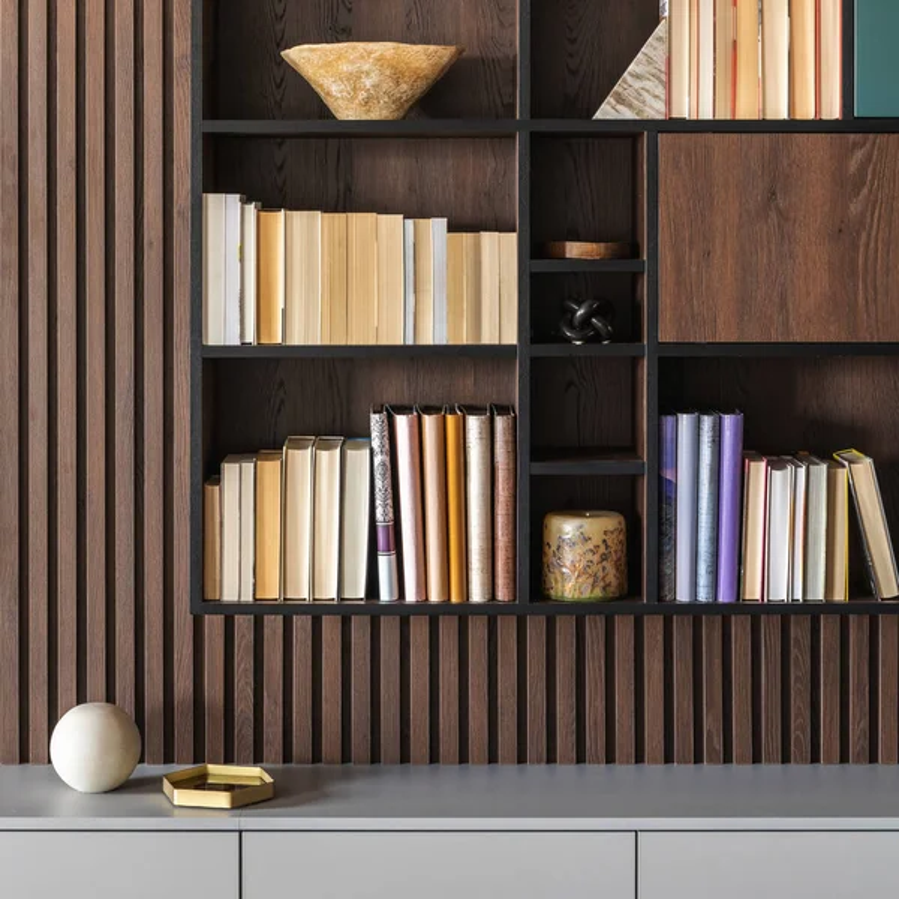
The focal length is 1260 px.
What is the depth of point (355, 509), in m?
2.246
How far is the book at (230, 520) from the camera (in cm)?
223.0
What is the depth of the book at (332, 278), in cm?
219.3
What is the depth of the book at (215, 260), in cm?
218.4
